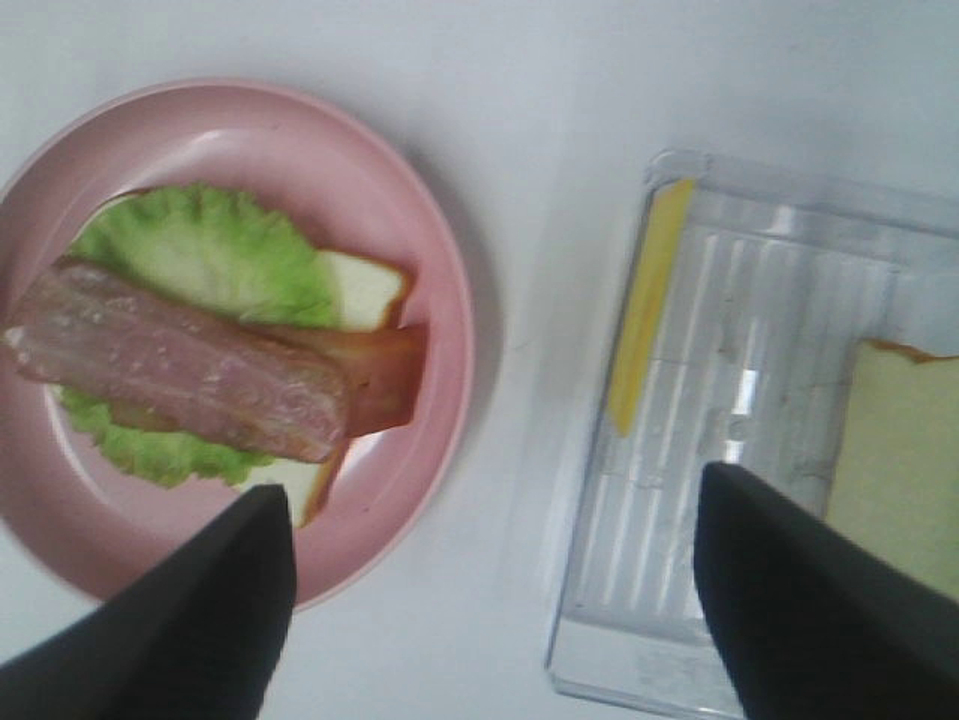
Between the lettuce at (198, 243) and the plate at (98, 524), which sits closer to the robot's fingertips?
The lettuce.
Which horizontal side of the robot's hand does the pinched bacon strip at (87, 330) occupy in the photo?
Left.
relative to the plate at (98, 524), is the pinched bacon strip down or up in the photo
Up.
